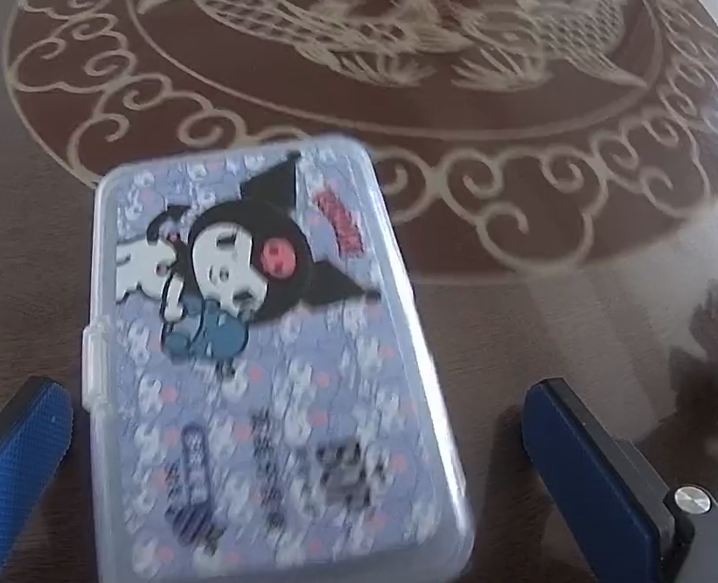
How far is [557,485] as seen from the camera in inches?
3.82

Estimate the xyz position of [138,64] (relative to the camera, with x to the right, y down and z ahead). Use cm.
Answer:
(-7.5, -7.7, 16.0)

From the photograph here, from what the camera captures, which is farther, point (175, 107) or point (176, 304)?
point (175, 107)

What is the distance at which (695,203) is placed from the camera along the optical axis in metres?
0.155

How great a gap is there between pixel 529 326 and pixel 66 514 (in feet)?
0.379

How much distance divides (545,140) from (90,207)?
0.138m

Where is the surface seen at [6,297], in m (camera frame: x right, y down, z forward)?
(-0.090, 0.004, 0.117)

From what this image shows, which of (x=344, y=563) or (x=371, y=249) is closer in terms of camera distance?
(x=344, y=563)

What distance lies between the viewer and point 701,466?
115 mm

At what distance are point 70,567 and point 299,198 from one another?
9.3 centimetres

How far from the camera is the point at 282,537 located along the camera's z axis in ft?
0.250

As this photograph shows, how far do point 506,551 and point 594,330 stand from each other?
5.9 centimetres

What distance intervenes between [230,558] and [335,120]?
12.3 cm

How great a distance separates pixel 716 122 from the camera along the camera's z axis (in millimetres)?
177

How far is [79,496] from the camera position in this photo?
0.325 feet

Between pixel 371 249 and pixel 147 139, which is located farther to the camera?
pixel 147 139

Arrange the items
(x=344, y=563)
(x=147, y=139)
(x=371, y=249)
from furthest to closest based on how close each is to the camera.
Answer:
(x=147, y=139)
(x=371, y=249)
(x=344, y=563)

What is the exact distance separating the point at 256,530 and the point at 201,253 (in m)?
0.051

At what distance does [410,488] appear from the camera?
0.081 metres

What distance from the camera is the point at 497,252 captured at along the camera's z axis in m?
0.138

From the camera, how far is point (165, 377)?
8.5 cm

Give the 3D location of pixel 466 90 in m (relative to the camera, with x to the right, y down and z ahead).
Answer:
(0.037, -0.065, 0.166)

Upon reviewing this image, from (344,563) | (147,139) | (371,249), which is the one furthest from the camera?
(147,139)
